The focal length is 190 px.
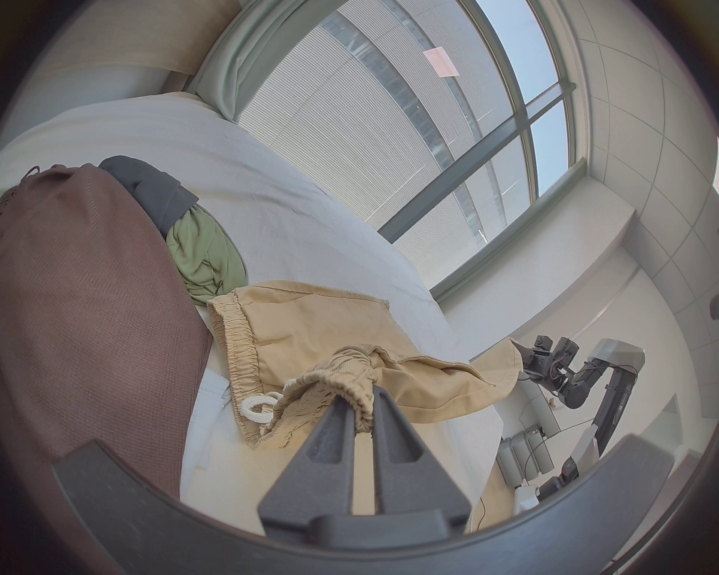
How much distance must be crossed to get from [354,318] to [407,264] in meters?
1.12

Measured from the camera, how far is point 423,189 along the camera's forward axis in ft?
4.47

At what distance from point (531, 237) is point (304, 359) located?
2.43 meters

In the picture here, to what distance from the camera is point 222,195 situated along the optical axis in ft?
0.98

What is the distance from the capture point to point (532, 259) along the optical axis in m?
1.56

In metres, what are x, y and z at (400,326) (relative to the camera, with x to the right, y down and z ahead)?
(0.123, 0.115, 0.567)

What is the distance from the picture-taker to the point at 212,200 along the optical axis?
0.27m

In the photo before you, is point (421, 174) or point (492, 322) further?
point (492, 322)

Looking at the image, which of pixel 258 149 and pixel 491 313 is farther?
pixel 491 313

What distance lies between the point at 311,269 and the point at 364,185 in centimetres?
106.7

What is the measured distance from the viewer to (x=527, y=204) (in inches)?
65.11

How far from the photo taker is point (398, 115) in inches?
35.93

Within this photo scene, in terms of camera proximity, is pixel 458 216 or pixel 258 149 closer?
pixel 258 149

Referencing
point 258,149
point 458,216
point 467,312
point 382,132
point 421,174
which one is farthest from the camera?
point 467,312

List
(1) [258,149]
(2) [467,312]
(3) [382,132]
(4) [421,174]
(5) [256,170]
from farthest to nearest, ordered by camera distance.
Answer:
1. (2) [467,312]
2. (4) [421,174]
3. (3) [382,132]
4. (1) [258,149]
5. (5) [256,170]

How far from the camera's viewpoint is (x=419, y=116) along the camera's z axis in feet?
3.07

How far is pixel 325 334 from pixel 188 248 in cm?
21.4

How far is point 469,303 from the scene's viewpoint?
6.362ft

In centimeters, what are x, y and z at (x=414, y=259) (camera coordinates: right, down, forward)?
(53.0, -26.8, 178.8)

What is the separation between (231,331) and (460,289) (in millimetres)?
2267

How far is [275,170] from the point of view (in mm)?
619

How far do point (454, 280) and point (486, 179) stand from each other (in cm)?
106.0

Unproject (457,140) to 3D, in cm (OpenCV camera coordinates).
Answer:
(72.3, -108.3, 110.2)
